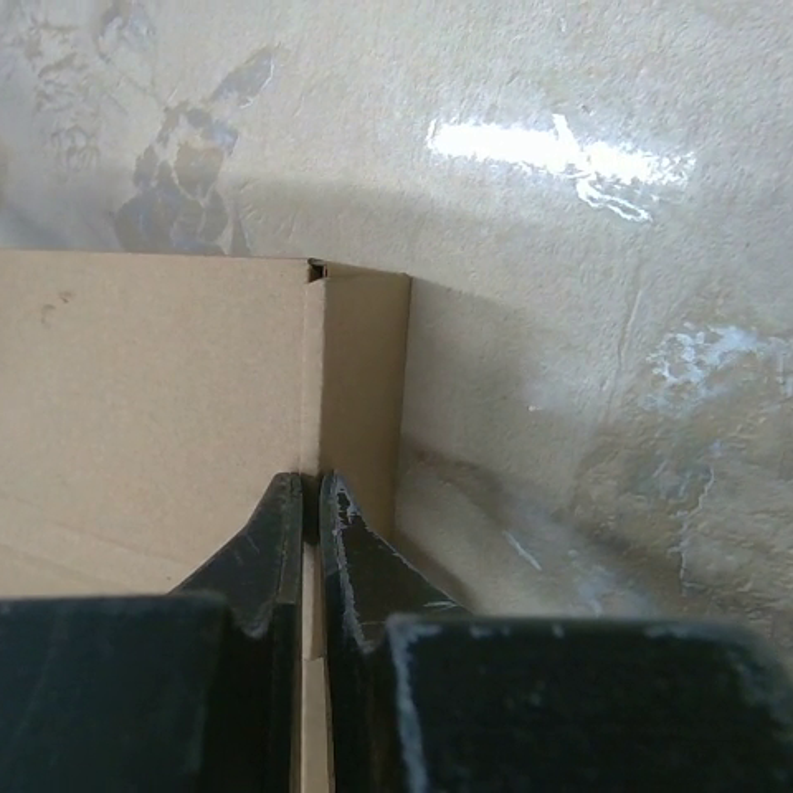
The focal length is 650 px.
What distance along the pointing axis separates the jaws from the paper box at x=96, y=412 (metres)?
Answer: Along the tool axis, the paper box at x=96, y=412 sits beyond the tool tip by 0.028 metres.
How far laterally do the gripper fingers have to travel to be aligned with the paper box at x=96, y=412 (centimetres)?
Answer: Seen from the wrist camera, the paper box at x=96, y=412 is offset from the fingertips by 5.9 centimetres left.
